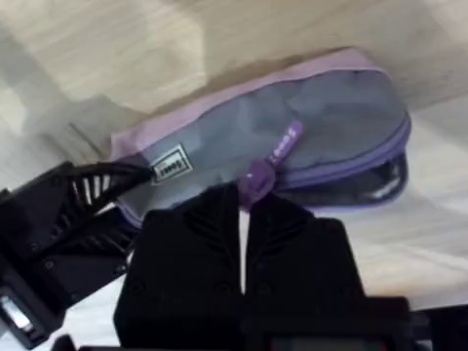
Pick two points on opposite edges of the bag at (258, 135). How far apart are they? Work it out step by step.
Real size ≈ 21.5 cm
Edge pixels: (112, 148), (409, 122)
Size in pixels = √((409 − 112)² + (148 − 122)²) = 298 px
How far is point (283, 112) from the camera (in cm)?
22.4
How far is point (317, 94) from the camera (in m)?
0.219
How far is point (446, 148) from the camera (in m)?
0.302
